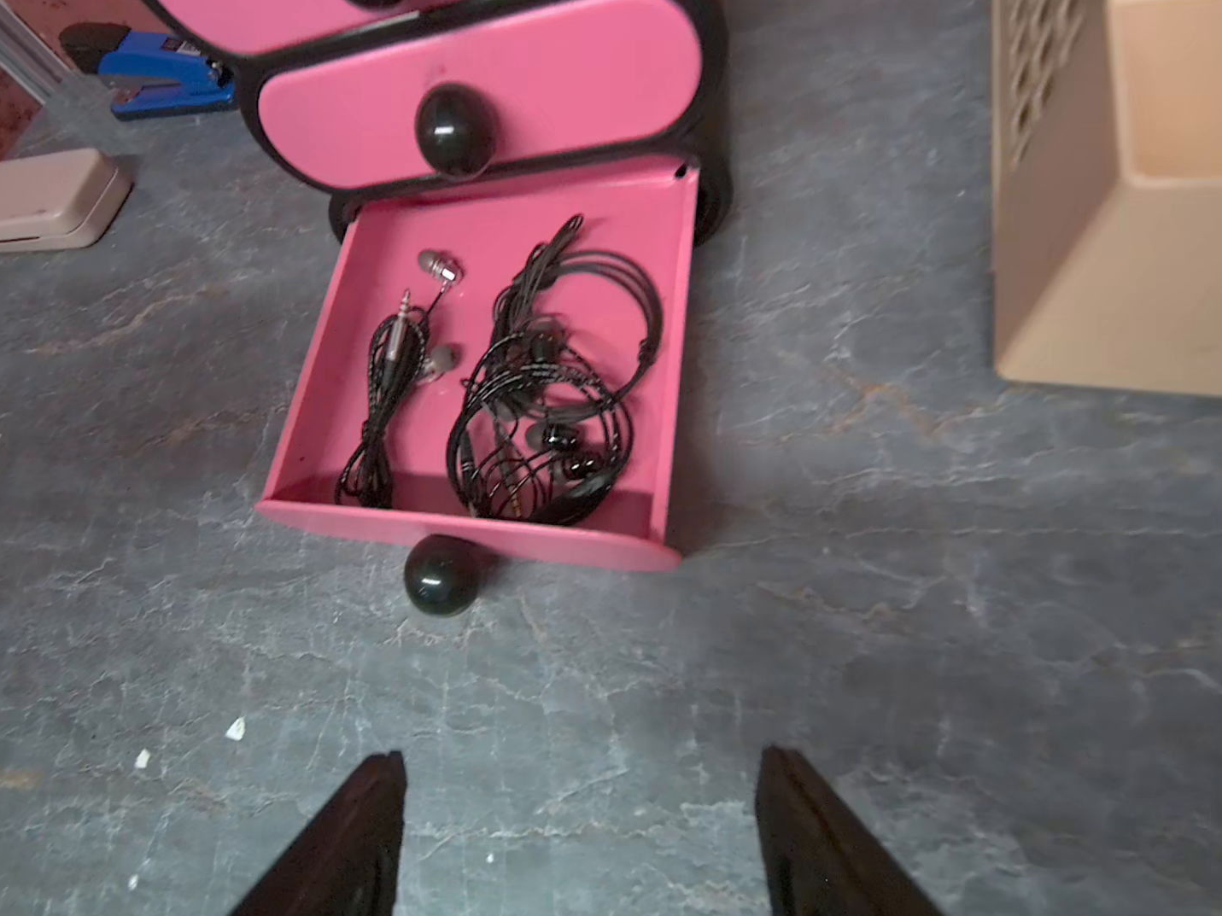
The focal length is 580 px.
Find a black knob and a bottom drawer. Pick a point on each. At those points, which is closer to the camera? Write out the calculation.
Black knob: at (454, 113), depth ≈ 20.7 cm
Bottom drawer: at (482, 223), depth ≈ 30.8 cm
Comparison: 20.7 < 30.8
Answer: black knob
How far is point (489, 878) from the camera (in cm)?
20.1
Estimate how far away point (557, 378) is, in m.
0.257
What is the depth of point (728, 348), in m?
0.259
